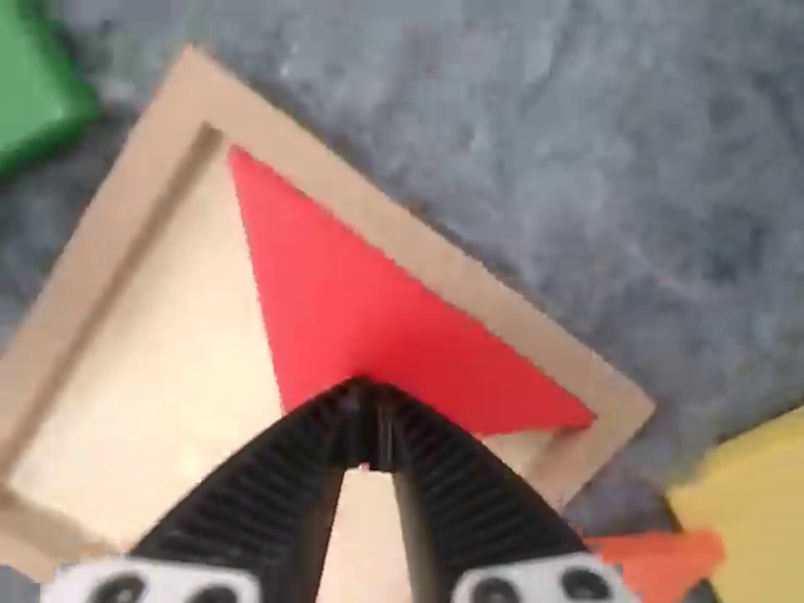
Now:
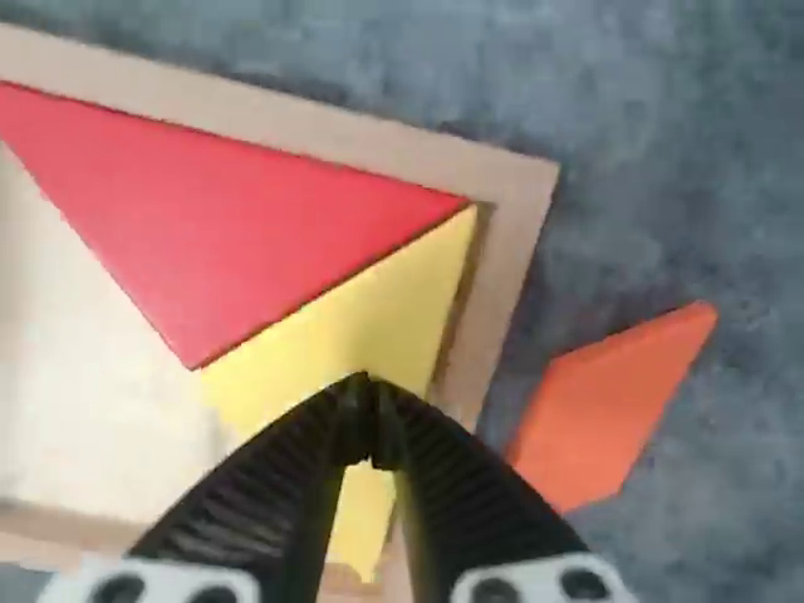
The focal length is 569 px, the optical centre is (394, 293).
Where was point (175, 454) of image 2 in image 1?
hidden
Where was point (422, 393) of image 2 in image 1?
hidden
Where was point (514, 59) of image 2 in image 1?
[652, 306]
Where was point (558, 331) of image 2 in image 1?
[583, 525]
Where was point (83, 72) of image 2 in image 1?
[290, 172]
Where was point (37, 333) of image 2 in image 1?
[107, 371]
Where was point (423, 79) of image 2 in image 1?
[574, 291]
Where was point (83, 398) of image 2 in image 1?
[122, 444]
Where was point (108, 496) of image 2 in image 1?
[98, 540]
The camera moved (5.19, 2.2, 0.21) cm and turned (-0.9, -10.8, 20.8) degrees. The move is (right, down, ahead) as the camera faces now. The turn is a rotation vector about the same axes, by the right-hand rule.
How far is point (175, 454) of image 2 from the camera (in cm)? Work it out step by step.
Match in image 1: hidden, so can't triangulate
Depth ~ 13.8 cm
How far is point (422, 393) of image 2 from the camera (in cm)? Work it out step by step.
Match in image 1: hidden, so can't triangulate
Depth ~ 12.9 cm
